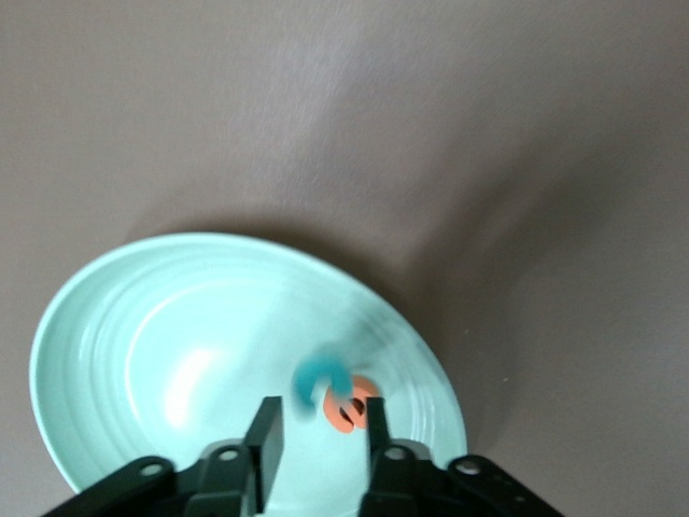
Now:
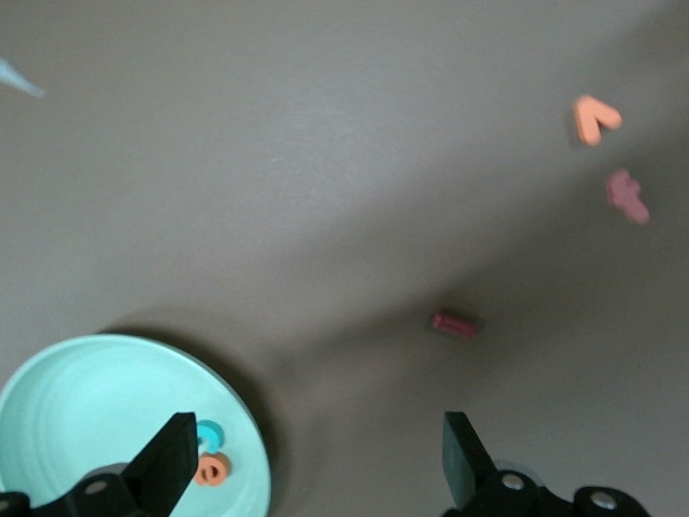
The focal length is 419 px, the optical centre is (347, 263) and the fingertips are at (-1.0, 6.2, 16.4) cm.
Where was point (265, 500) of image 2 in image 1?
[453, 415]
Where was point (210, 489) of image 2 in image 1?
[360, 431]
